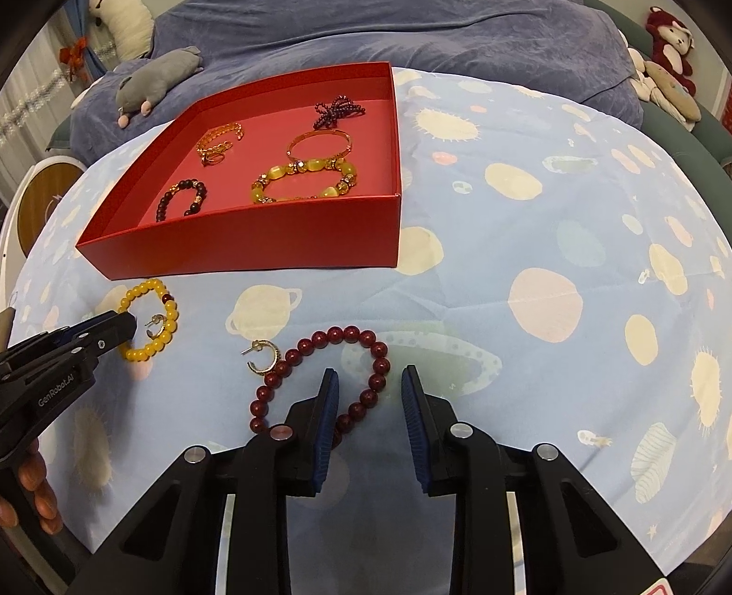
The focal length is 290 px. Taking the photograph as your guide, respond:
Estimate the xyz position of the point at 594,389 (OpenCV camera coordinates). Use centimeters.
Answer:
(11.7, 4.6, 10.8)

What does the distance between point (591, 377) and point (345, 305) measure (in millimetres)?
136

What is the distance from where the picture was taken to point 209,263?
0.505ft

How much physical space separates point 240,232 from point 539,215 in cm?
18.5

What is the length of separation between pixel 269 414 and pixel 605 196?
0.30m

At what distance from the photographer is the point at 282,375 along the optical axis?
0.13 metres

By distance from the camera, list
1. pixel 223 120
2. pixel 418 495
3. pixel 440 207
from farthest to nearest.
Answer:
pixel 223 120
pixel 440 207
pixel 418 495

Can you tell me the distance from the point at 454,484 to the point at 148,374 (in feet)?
0.56

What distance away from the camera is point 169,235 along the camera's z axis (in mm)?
130

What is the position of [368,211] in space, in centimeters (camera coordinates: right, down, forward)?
(0.1, -3.6, 11.8)

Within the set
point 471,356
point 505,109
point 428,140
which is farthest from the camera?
point 505,109

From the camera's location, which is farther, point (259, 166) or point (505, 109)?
point (505, 109)

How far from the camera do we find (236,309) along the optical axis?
0.15 meters

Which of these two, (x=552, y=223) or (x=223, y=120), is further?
(x=223, y=120)

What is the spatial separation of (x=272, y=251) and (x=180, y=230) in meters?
0.05

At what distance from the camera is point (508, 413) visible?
111 mm

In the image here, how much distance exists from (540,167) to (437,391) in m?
0.21

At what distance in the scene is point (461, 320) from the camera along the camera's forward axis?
0.14 metres

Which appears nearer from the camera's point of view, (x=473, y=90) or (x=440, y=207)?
(x=440, y=207)

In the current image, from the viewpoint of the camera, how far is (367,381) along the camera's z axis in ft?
0.41

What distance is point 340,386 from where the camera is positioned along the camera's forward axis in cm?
12.6

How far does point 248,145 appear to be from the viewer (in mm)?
246

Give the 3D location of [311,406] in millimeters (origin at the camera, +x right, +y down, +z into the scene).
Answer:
(-19, 37, 93)
